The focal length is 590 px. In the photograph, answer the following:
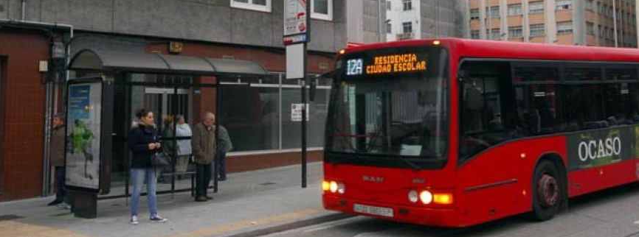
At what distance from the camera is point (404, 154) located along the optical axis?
7396 mm

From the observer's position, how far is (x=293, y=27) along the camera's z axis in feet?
41.3

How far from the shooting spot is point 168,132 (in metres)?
12.1

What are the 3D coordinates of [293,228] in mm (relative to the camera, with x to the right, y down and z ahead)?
(-394, 1659, 8805)

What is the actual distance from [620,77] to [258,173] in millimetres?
9068

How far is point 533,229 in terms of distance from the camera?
8.13 meters

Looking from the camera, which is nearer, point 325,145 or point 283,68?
point 325,145

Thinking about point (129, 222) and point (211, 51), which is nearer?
point (129, 222)

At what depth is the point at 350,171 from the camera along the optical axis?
7.99 meters

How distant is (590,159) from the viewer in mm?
9608

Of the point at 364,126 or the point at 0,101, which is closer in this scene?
the point at 364,126

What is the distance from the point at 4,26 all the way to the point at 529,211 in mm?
10183

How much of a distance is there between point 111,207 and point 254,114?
6.35m

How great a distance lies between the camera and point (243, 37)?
15.9 meters

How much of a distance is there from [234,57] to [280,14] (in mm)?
2091

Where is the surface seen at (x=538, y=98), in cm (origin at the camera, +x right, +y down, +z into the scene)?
(321, -30, 859)

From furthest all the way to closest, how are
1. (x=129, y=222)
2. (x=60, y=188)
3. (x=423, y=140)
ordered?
(x=60, y=188)
(x=129, y=222)
(x=423, y=140)

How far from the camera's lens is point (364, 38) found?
76.1 metres

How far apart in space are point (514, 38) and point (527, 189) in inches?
2972

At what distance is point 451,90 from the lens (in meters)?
7.23

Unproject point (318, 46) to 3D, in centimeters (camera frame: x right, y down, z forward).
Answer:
(-3, -221, 1780)

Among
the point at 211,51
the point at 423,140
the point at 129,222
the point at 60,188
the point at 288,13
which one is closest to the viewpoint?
the point at 423,140

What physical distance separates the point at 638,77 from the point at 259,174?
9175mm
